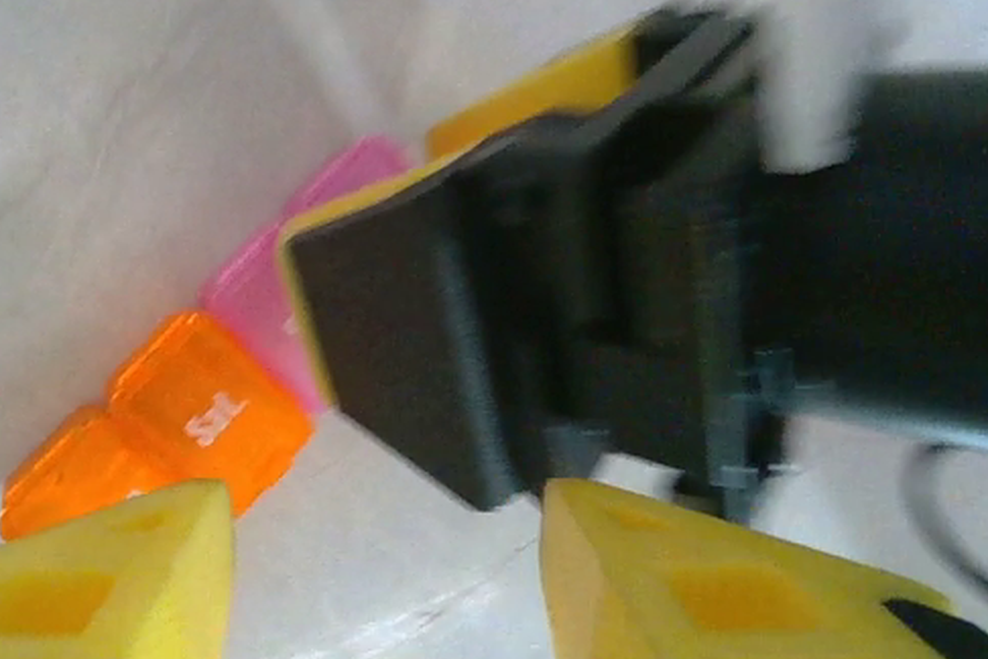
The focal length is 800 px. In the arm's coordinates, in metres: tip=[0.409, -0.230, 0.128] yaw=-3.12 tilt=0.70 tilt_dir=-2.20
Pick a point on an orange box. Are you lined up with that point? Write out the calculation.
Orange box: pixel (196, 426)
Where the gripper would land, going straight down: (208, 421)
Error right in the picture ~ -0.002 m
Error up in the picture ~ 0.000 m
Picture right, in the arm's axes = (cos(yaw), sin(yaw)) = (cos(-3.12), sin(-3.12)) = (-1.000, -0.022)
Picture up, in the arm's axes = (-sin(yaw), cos(yaw)) = (0.022, -1.000)
Move = error right * picture right + error up * picture up = -0.002 * (-1.000, -0.022) + 0.000 * (0.022, -1.000) = (0.002, 0.000) m
Goal = tip + move = (0.409, -0.230) + (0.002, 0.000) = (0.411, -0.230) m
Length of the move = sqrt(0.002**2 + 0.000**2) = 0.002 m
Lined up (within 0.02 m)? 0.002 < 0.02, so yes
